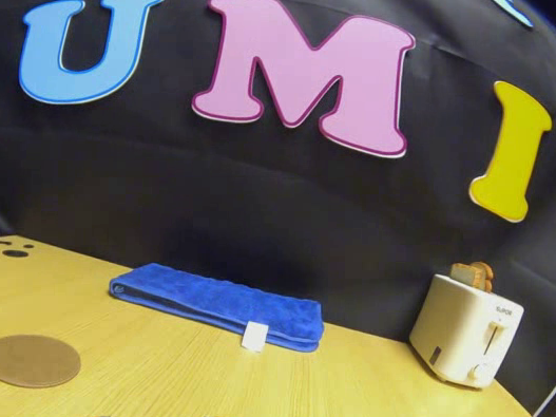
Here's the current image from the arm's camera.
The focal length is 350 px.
Please report the distance between the lens and the coaster at (31, 360). I need it in metres. A rough figure will do.
As far as I can tell, the coaster at (31, 360) is 0.22 m from the camera.
Please report the distance between the lens and the point at (2, 305). I need it in metres. A rough figure will do.
As far as I can tell, the point at (2, 305) is 0.31 m from the camera.
Please report the distance between the lens and the wooden table at (349, 408). I need it in metres. A rough figure will do.
As far as I can tell, the wooden table at (349, 408) is 0.32 m from the camera.
Please report the distance between the lens and the folded blue towel at (217, 305). I need it in metres. A rough figure will do.
As far as I can tell, the folded blue towel at (217, 305) is 0.53 m from the camera.
Please report the distance between the lens and the point at (204, 289). I need it in metres. A rough figure will do.
As far as I can tell, the point at (204, 289) is 0.60 m from the camera.
Please report the distance between the lens and the point at (252, 272). I need it in metres. A rough figure will do.
As far as I can tell, the point at (252, 272) is 0.68 m from the camera.
What's the depth of the point at (343, 414) in this frame, in metres? A rough figure will do.
Relative to the camera, the point at (343, 414) sits at a depth of 0.30 m.
Tell me how far into the scene the point at (374, 103) sits, measured from the camera. I need it in metres. A rough figure will do.
Seen from the camera, the point at (374, 103) lies at a depth of 0.60 m.
